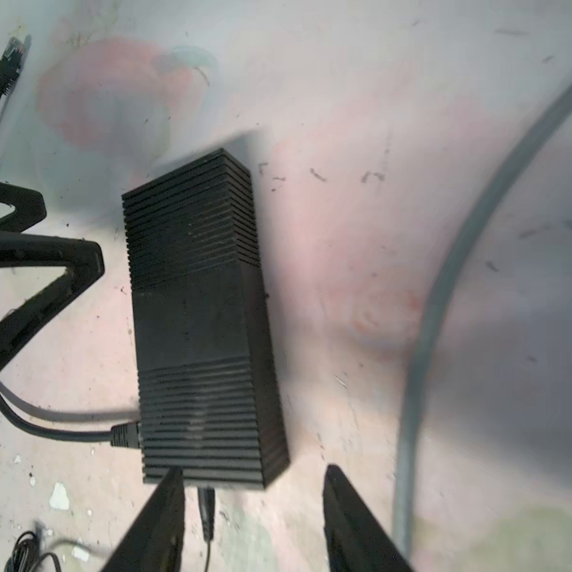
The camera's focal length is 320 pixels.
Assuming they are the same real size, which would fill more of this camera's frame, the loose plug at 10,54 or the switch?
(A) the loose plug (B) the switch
B
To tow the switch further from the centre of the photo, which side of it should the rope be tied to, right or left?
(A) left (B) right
A
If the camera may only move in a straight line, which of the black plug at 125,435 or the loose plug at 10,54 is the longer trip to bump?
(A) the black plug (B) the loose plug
B
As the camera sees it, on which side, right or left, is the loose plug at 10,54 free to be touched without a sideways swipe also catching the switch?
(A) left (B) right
A
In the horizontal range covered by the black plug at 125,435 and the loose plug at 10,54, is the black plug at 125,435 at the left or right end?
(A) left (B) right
B
